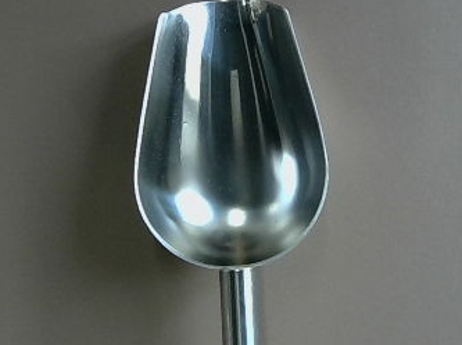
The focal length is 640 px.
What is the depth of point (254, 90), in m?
0.32
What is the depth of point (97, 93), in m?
0.36
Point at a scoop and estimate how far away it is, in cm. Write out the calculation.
Position in the image: (229, 150)
Opposite edges: (153, 233), (305, 233)
Span in the image = 305 − 153 = 152 px
True span ≈ 7.5 cm
Depth = focal length × true span / span in the image = 640 × 7.5 / 152 = 31.6 cm
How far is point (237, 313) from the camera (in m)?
0.33
